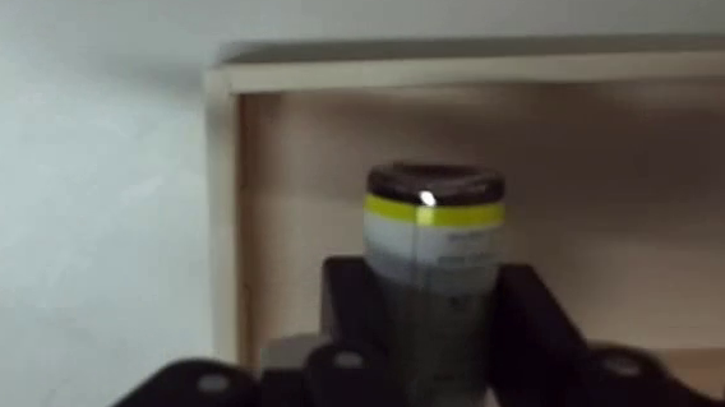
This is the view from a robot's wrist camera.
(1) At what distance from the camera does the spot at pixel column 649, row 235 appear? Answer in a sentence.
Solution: The range from the camera to the spot at pixel column 649, row 235 is 27 centimeters.
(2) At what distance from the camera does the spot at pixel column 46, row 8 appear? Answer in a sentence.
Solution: The range from the camera to the spot at pixel column 46, row 8 is 24 centimeters.
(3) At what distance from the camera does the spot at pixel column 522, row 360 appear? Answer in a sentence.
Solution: The range from the camera to the spot at pixel column 522, row 360 is 15 centimeters.
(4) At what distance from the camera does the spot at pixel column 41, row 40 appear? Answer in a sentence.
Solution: The range from the camera to the spot at pixel column 41, row 40 is 24 centimeters.
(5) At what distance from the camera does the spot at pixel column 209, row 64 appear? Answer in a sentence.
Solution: The range from the camera to the spot at pixel column 209, row 64 is 25 centimeters.
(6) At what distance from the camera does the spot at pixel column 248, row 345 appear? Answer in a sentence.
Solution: The range from the camera to the spot at pixel column 248, row 345 is 26 centimeters.
